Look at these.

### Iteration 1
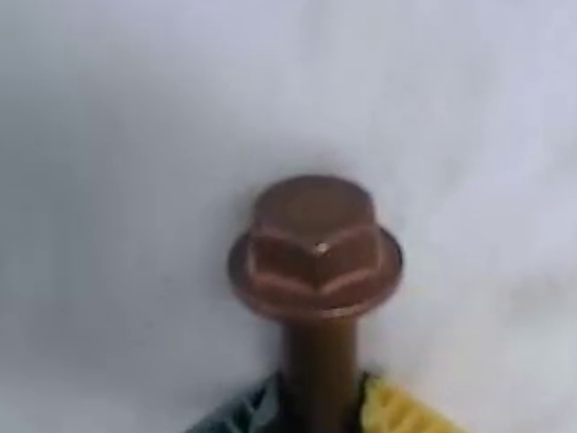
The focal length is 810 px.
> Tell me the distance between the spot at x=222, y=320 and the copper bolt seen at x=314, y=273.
1.1 in
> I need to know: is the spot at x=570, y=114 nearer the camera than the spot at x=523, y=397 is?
yes

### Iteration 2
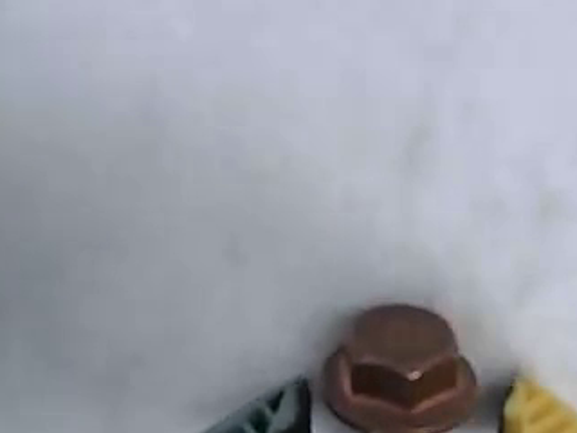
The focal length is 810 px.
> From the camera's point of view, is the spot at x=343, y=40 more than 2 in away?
yes
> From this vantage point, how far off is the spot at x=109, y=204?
4.4 in

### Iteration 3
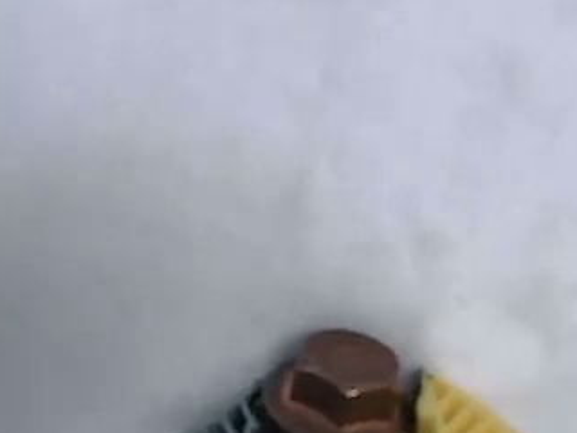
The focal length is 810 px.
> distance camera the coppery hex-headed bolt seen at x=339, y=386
4.2 in
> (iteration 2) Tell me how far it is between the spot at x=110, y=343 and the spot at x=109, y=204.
0.8 in
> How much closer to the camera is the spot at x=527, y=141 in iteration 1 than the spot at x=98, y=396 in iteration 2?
0.9 in
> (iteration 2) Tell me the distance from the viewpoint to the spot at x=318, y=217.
4.3 in
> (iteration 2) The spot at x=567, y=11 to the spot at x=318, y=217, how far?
1.6 in
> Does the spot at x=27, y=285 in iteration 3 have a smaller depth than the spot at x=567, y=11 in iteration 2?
no
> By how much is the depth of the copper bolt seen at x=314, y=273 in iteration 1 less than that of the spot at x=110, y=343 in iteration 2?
0.9 in
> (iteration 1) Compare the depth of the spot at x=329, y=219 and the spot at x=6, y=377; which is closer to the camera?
the spot at x=329, y=219
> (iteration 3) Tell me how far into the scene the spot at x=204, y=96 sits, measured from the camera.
4.3 in
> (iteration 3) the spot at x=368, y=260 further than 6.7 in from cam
no
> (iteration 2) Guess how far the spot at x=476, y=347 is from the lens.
4.5 in
